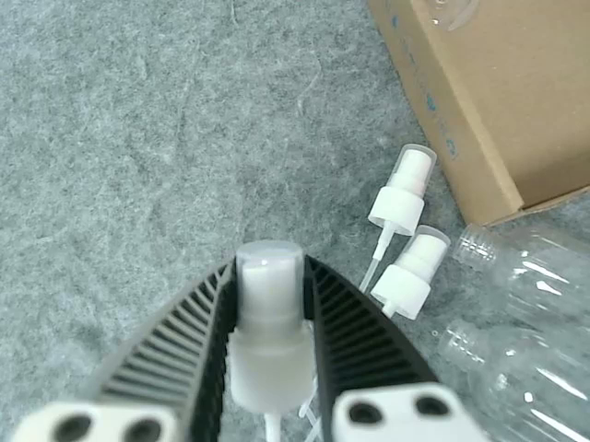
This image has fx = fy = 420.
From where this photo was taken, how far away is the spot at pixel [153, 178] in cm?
about 22.6 cm
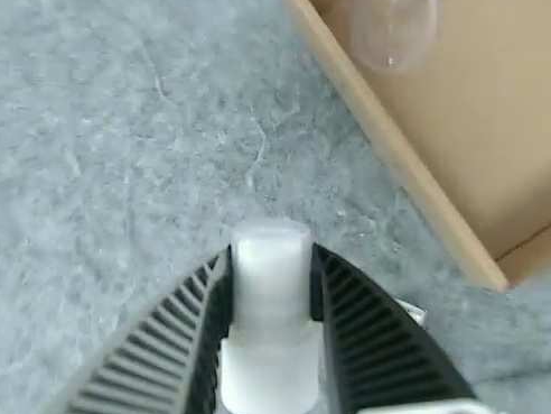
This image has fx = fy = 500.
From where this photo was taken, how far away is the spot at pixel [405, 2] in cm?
about 27.4 cm
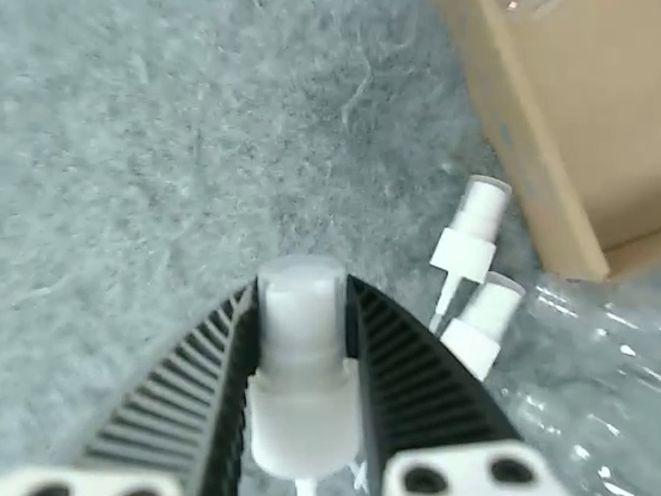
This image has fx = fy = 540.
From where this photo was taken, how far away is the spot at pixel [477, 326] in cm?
about 21.4 cm
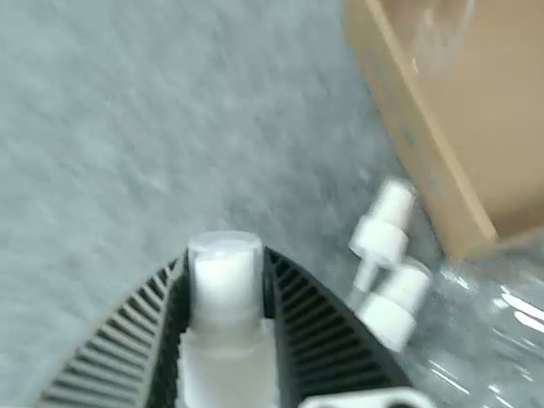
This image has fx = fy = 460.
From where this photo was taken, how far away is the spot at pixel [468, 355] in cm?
about 21.8 cm
